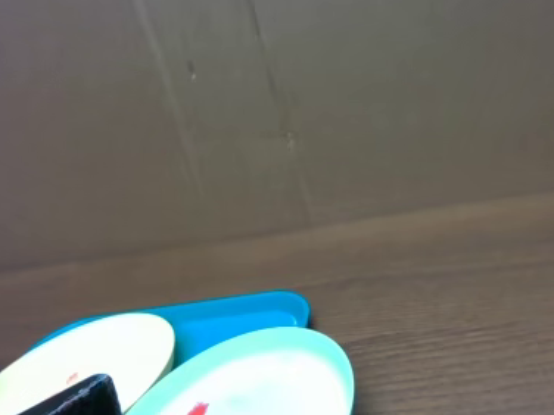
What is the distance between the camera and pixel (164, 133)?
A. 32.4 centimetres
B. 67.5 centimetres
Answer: B
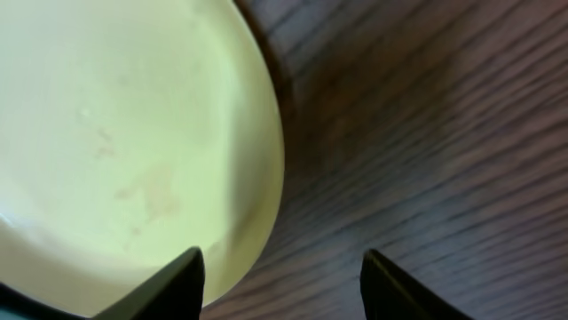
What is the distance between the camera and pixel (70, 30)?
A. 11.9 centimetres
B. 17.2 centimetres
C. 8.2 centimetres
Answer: A
